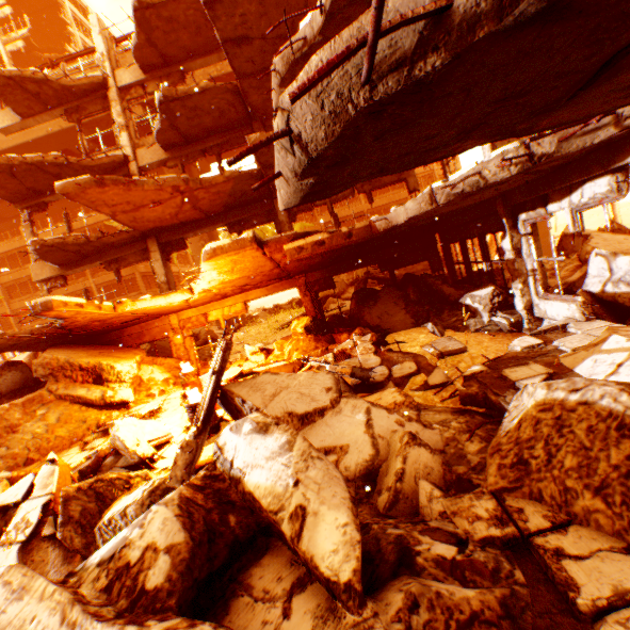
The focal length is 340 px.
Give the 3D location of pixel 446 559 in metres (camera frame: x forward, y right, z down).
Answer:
(2.16, 0.86, 1.60)

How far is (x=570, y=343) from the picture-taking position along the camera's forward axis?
5084 millimetres

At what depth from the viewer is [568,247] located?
12.7 metres

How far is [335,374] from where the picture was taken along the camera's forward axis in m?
5.22

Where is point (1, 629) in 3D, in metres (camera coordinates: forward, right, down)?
(1.68, -1.53, 1.54)

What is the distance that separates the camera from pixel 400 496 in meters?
3.19

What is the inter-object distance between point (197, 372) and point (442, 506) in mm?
8129

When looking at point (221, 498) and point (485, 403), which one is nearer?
point (221, 498)

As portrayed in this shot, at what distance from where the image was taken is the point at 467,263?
10.3m

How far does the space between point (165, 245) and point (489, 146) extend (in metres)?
11.2

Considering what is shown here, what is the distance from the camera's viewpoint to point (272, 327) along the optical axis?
20497 millimetres

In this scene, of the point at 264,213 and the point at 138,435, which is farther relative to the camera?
the point at 264,213

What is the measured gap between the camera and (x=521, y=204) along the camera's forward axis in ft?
22.0

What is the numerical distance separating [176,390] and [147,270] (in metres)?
32.1

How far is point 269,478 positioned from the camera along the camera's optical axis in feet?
7.57

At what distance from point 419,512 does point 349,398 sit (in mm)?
2039

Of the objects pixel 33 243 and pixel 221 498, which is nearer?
pixel 221 498

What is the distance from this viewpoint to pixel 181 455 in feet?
11.8

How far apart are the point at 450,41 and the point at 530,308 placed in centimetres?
747

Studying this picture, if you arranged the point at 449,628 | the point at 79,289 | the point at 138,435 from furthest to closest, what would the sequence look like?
the point at 79,289 → the point at 138,435 → the point at 449,628

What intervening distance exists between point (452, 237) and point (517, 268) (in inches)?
155

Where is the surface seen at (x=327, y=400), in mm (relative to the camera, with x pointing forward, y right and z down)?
(4750, 187, 1202)

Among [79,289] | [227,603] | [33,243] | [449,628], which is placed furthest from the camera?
[79,289]
